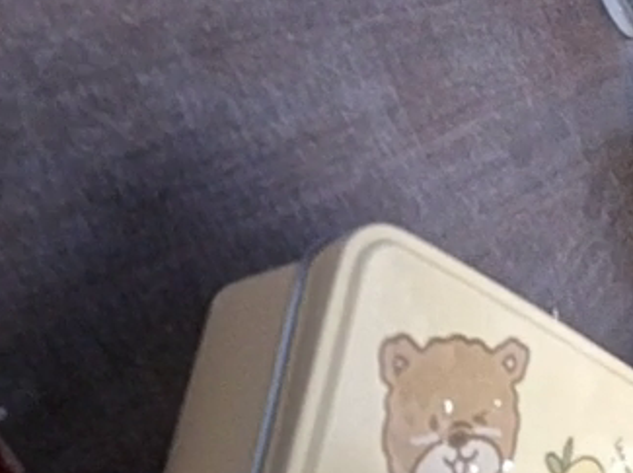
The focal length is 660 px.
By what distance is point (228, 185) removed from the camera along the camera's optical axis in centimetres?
16.0

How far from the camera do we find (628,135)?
31.7 centimetres

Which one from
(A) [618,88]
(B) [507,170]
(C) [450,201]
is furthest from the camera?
(A) [618,88]

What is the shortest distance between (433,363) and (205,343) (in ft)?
0.169

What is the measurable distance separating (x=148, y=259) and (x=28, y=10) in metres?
0.066

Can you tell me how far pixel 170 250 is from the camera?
146 millimetres

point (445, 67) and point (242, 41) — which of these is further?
point (445, 67)

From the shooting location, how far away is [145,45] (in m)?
0.154

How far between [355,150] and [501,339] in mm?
81

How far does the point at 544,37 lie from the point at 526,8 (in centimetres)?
1.5

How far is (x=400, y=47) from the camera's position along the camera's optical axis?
0.698ft

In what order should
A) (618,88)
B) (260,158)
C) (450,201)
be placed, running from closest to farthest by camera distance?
(260,158)
(450,201)
(618,88)

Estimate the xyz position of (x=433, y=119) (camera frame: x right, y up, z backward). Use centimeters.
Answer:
(3.9, 3.9, -21.4)

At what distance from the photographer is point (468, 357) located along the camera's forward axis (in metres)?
0.121

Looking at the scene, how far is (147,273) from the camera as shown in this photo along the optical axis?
14.1 centimetres

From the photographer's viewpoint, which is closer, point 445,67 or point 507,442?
point 507,442

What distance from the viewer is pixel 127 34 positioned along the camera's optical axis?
5.96 inches

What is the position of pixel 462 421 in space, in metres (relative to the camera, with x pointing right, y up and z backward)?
(0.028, -0.034, -0.117)

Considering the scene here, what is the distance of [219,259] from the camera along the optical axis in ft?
0.504

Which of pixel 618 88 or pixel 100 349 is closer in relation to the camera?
pixel 100 349

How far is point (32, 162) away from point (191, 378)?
0.192 feet

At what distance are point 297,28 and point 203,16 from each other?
31mm

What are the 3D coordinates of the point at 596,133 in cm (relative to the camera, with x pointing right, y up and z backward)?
(13.3, 5.1, -29.2)
